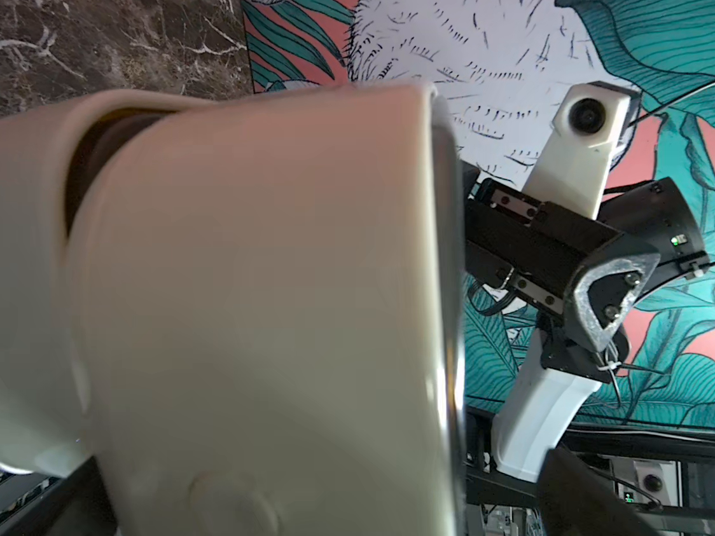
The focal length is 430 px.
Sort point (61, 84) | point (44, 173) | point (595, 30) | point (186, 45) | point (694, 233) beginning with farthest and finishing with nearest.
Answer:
point (595, 30)
point (186, 45)
point (61, 84)
point (694, 233)
point (44, 173)

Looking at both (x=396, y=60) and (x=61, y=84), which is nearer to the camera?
(x=61, y=84)

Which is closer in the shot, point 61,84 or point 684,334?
point 61,84

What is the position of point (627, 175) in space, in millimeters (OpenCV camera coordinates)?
(399, -133, 664)

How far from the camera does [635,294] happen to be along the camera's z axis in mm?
257

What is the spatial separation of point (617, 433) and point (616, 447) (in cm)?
2.0

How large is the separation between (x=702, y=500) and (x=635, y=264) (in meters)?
0.698

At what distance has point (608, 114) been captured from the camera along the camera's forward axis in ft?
0.854

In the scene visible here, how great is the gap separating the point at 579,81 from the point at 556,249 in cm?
49.0

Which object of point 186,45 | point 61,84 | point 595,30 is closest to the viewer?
point 61,84

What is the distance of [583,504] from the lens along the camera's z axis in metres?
0.086

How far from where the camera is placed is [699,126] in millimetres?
624

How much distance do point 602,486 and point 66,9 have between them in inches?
22.01

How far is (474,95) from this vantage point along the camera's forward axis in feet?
2.313

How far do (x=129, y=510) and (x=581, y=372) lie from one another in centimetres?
39.2

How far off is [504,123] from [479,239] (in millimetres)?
460

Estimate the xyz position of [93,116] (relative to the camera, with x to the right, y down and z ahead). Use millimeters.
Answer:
(-72, -39, 108)

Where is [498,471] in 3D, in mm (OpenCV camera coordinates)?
(154, 210, 512)

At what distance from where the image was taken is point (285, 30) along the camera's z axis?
779 mm

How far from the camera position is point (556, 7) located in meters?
0.641

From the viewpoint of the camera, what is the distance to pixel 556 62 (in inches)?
25.84

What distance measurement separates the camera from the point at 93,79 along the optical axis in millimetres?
437

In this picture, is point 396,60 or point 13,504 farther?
point 396,60
